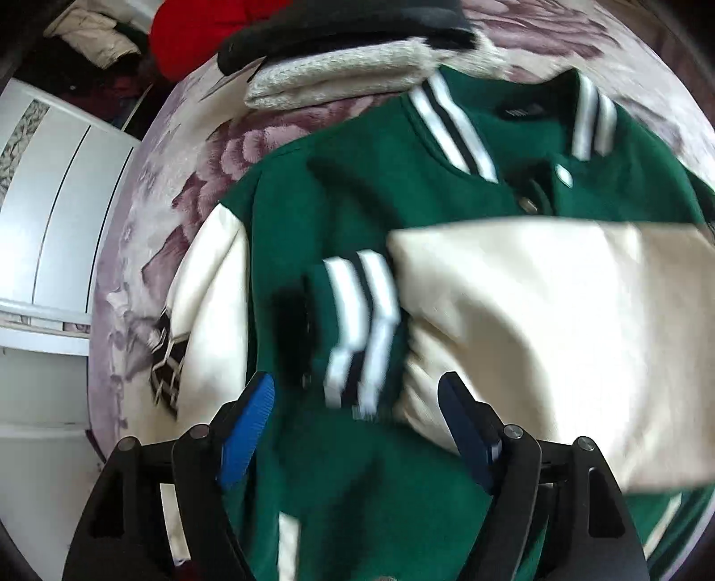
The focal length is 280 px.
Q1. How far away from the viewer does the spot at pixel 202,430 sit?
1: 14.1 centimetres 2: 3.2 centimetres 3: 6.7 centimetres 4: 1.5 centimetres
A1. 3

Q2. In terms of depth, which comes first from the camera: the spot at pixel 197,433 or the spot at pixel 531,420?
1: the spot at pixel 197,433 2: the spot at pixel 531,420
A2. 1

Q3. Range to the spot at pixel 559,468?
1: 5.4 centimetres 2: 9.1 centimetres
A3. 1

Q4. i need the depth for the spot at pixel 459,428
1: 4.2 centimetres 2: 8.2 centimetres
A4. 2

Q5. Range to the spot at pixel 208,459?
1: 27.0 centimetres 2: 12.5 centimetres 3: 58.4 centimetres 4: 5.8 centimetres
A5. 4

